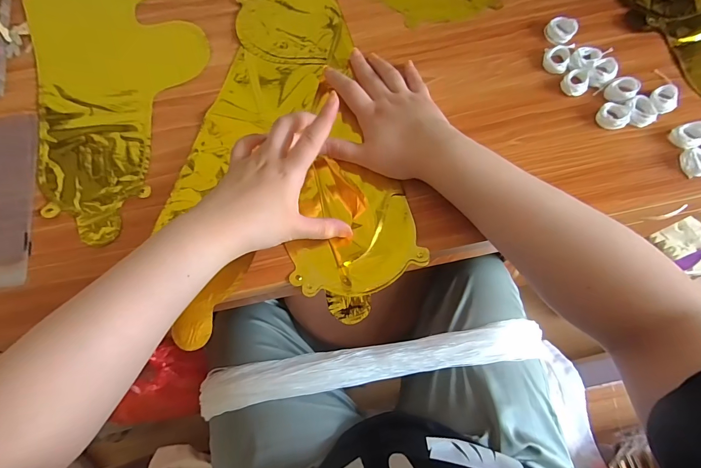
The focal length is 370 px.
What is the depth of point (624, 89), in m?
0.39
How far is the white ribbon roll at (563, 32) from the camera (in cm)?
42.6
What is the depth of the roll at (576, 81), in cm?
40.7
